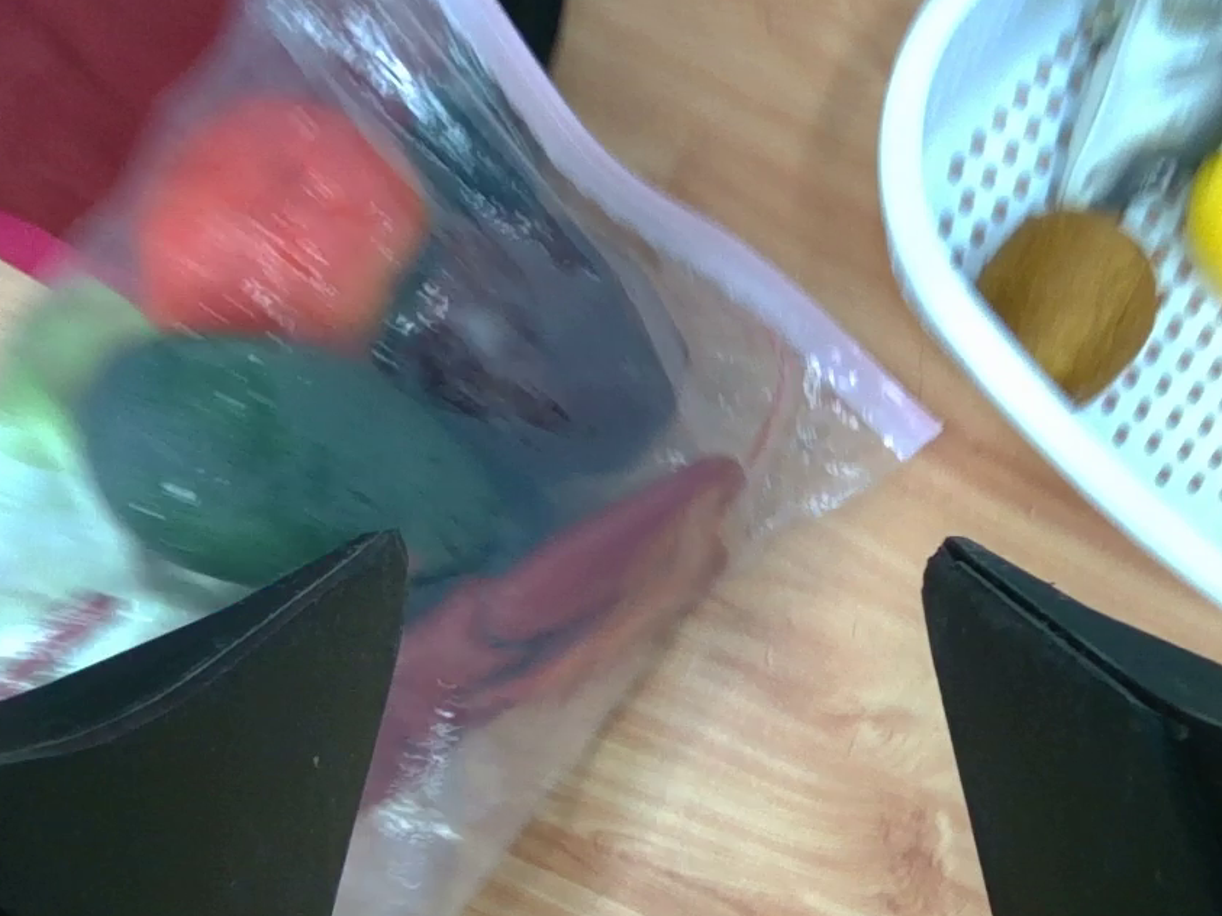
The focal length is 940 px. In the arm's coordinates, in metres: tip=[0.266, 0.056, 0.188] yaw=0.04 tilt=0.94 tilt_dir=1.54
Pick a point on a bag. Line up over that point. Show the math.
Bag: pixel (387, 325)
Spot straight below the gripper: (630, 533)
Offset right in the picture ≈ -0.063 m
Offset up in the picture ≈ 0.055 m
Picture right, in the arm's axes = (cos(yaw), sin(yaw)) = (cos(0.04), sin(0.04)) = (0.999, 0.040)
Picture up, in the arm's axes = (-sin(yaw), cos(yaw)) = (-0.040, 0.999)
Move = offset right · picture right + offset up · picture up = -0.063 · (0.999, 0.040) + 0.055 · (-0.040, 0.999) = (-0.065, 0.052) m
Goal = tip + move = (0.266, 0.056) + (-0.065, 0.052) = (0.201, 0.108) m
Length of the move = √((-0.065)² + 0.052²) = 0.083 m
Already lined up (within 0.02 m)? 0.083 ≥ 0.02, so no
